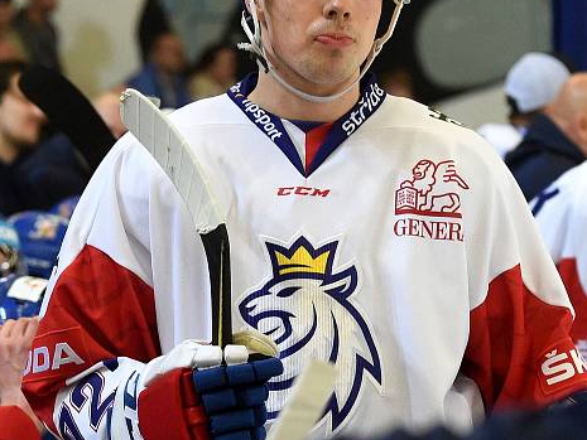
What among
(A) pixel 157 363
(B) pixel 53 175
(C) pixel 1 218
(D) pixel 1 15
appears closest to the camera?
(A) pixel 157 363

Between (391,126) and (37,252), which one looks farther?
(37,252)

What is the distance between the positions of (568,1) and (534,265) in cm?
772

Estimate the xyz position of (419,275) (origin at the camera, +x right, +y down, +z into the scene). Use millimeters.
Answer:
(186, 82, 4602)

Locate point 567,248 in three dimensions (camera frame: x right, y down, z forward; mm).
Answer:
(736, 78, 8401)

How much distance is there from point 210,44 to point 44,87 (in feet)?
46.4

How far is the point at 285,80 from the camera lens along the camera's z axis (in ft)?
16.1

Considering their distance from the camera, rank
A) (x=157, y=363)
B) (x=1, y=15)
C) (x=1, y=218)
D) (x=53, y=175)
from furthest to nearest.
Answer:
1. (x=1, y=15)
2. (x=53, y=175)
3. (x=1, y=218)
4. (x=157, y=363)

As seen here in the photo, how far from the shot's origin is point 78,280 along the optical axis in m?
4.70

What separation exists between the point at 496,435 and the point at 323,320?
233 centimetres

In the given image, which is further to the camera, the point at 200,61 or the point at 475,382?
the point at 200,61

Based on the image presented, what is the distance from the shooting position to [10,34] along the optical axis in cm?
1893

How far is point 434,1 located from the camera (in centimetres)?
2004

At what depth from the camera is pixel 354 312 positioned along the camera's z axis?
181 inches

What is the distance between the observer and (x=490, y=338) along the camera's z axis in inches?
187

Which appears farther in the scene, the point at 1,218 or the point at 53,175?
the point at 53,175

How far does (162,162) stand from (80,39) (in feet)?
52.0

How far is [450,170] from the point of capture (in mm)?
4783

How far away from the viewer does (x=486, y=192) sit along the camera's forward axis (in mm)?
4767

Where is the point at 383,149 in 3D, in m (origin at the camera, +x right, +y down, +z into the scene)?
(0.14, -0.11, 4.81)

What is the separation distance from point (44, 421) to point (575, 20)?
25.8ft

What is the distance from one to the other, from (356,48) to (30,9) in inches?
577

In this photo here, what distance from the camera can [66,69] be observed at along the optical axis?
66.0 feet
